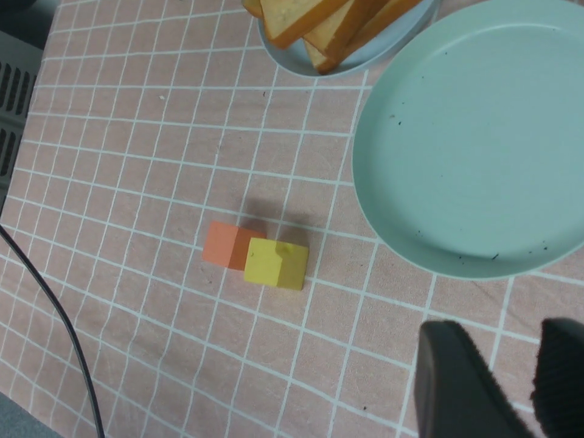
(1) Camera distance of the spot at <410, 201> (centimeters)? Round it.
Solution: It's roughly 40 centimetres from the lens.
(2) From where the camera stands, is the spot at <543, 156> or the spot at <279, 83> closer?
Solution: Should be the spot at <543, 156>.
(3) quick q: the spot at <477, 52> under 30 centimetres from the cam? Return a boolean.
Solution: False
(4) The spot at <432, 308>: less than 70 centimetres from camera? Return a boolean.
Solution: True
